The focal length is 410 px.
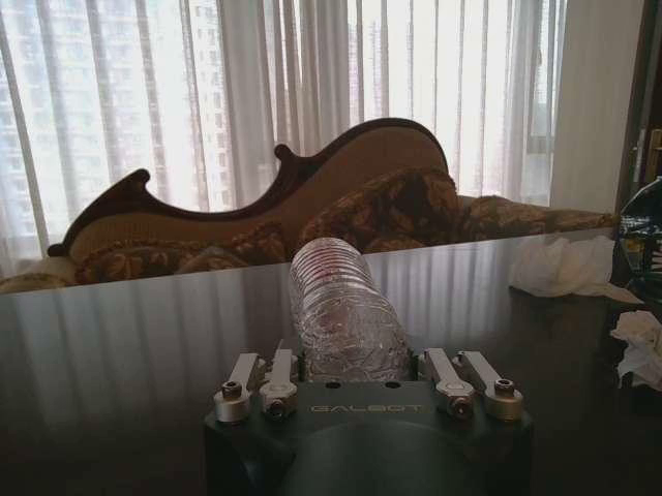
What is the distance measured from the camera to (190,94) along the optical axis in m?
2.027

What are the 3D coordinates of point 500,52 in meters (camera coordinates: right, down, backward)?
(1.074, -1.281, -2.592)

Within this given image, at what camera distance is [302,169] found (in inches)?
67.07

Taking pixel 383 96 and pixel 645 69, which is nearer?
pixel 645 69

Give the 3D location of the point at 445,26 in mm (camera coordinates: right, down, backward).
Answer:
(679, -1359, -2436)

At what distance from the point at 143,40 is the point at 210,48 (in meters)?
0.307

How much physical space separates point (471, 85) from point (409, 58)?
0.464m

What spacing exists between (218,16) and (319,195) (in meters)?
1.116

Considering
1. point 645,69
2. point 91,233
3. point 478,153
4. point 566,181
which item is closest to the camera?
point 91,233

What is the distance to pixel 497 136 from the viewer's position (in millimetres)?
2708

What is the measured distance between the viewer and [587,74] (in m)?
2.029

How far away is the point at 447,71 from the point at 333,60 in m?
0.742

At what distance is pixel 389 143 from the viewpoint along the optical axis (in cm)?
176.3

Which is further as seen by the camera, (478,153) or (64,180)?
(478,153)

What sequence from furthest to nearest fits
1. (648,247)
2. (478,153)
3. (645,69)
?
(478,153), (645,69), (648,247)

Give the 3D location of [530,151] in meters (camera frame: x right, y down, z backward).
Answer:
(1.387, -0.706, -2.843)

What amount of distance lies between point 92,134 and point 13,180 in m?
0.403

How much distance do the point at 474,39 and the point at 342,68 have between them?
0.900 meters

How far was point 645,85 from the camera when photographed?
1.760 metres

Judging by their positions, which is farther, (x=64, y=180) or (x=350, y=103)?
(x=350, y=103)

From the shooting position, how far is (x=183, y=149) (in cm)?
207.0

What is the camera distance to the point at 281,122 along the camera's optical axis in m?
2.220

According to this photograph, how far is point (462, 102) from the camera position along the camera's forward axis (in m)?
2.574
